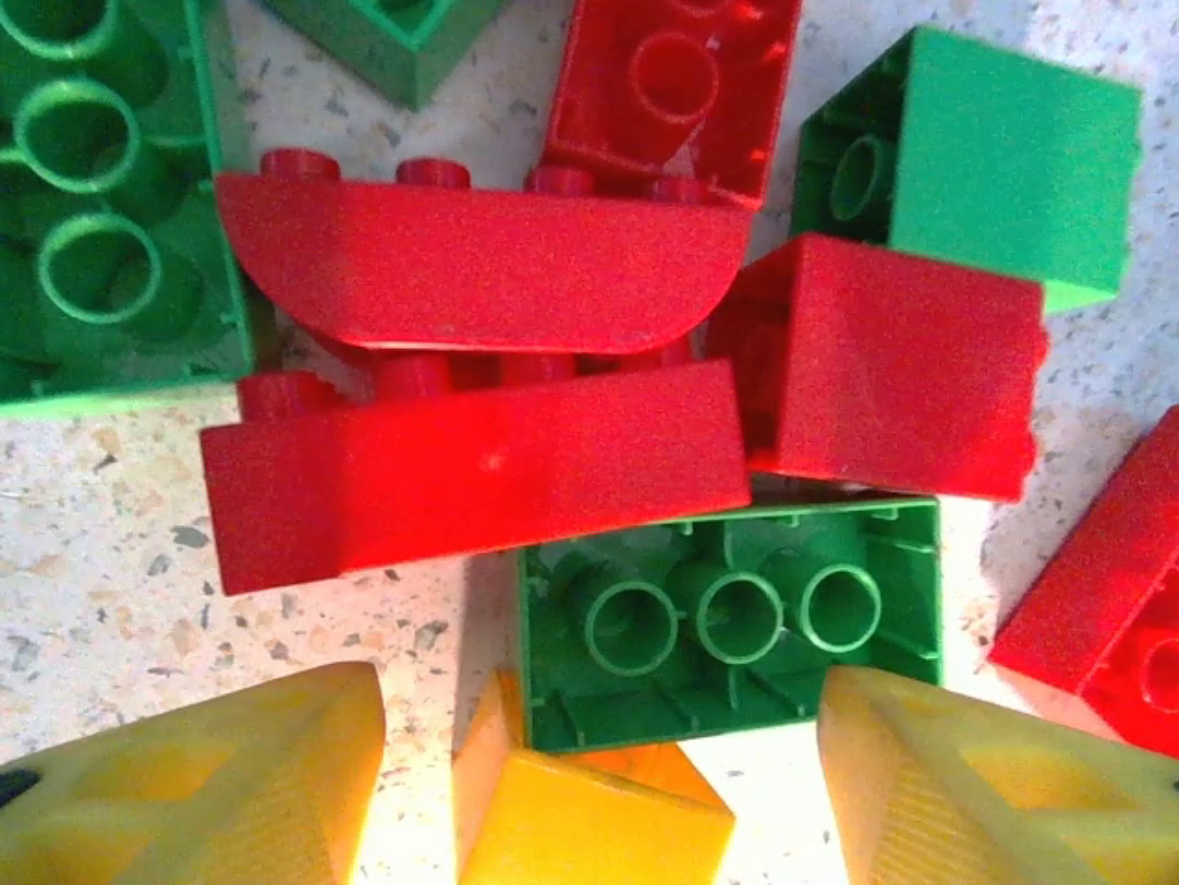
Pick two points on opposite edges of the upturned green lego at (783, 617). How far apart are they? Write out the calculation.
Physical span ≈ 6.3 cm
Endpoints: (523, 648), (938, 599)
Apparent span = sqrt((938 - 523)^2 + (648 - 599)^2) = 418 px
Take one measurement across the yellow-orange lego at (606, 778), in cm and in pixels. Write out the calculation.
Physical span ≈ 3.6 cm
Endpoints: (455, 778), (702, 778)
Apparent span = 702 - 455 = 247 px
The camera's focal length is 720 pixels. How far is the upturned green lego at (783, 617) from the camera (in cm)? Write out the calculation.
Depth = focal length * physical span / apparent span = 720 * 6.3 / 418 = 10.9 cm
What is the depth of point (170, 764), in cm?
7.0
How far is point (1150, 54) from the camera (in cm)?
14.3
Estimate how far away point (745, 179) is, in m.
0.101
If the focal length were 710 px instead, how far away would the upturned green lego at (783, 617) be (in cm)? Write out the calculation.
Depth = focal length * physical span / apparent span = 710 * 6.3 / 418 = 10.7 cm
